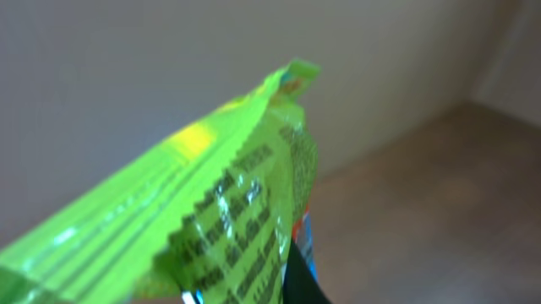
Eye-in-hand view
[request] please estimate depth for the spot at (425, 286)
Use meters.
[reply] About 0.370 meters
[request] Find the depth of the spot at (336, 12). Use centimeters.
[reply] About 32.8 centimeters
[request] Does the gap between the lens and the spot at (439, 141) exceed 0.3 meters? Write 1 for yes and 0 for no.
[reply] 1
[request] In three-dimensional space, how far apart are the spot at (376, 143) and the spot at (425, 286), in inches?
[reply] About 11.7 inches
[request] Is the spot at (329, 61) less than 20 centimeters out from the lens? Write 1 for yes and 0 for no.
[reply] 0
